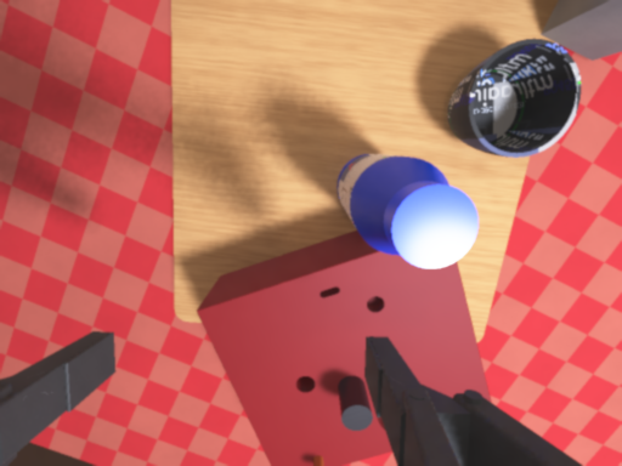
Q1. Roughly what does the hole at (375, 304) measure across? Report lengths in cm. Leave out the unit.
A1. 1.1

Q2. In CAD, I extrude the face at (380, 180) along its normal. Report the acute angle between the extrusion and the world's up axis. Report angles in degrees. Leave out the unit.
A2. 68

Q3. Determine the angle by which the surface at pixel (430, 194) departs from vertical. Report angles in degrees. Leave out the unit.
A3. 90

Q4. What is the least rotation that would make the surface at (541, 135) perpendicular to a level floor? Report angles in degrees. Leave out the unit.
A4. 5

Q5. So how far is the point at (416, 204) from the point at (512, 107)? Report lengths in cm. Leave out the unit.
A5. 16.8

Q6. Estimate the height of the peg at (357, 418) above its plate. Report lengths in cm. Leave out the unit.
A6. 2.5

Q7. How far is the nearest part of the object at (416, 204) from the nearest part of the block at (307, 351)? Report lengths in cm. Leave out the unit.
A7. 0.5

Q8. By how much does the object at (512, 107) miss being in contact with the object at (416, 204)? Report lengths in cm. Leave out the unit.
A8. 3.9

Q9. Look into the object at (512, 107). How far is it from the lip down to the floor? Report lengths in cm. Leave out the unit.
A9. 4.3

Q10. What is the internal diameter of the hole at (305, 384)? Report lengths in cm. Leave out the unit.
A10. 1.3

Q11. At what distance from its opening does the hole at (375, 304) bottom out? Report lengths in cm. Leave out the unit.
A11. 1.0

